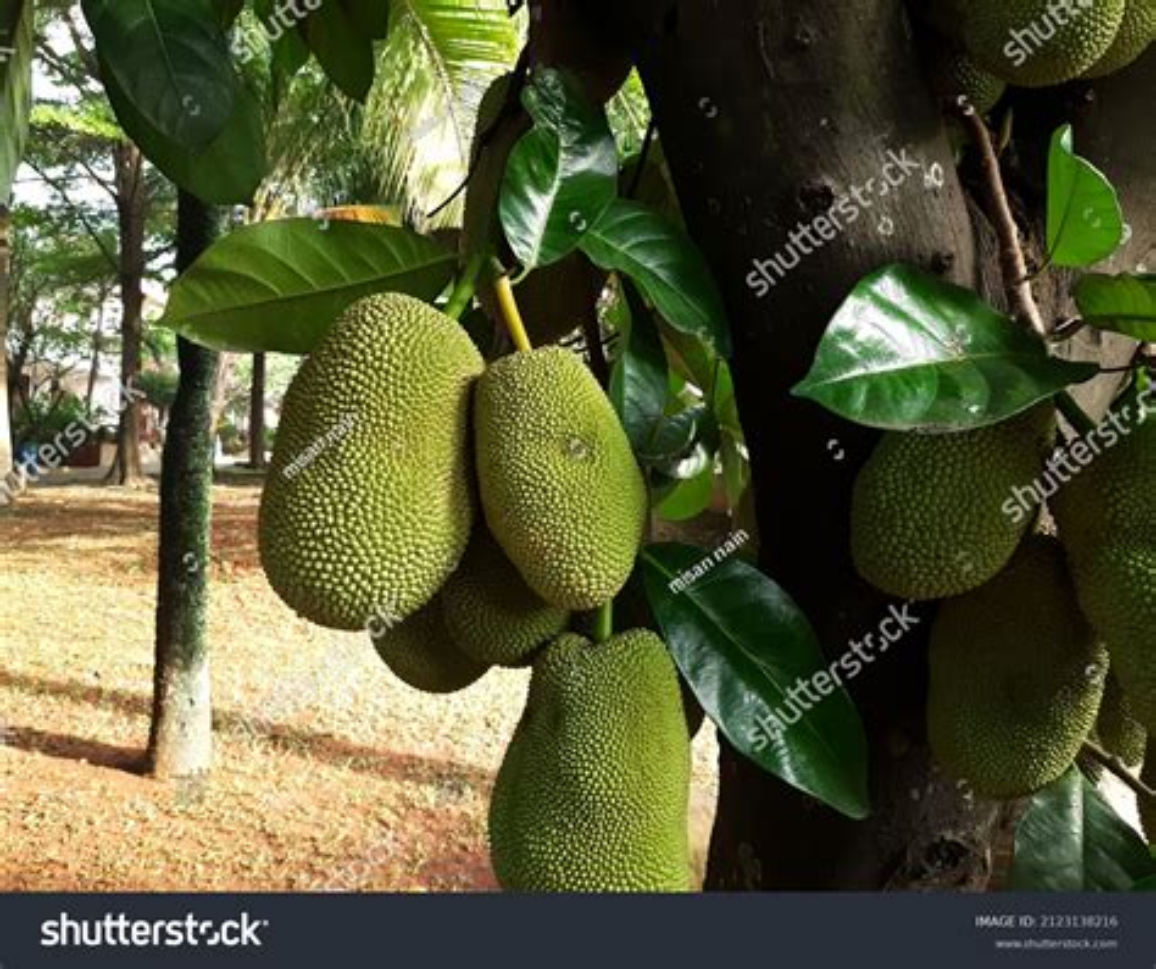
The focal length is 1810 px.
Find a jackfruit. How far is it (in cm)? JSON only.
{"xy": [371, 467], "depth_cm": 142.6}
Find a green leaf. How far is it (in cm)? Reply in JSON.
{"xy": [930, 357], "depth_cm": 139.6}
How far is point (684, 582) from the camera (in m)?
1.55
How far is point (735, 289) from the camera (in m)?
1.52
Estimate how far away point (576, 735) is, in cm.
143.6
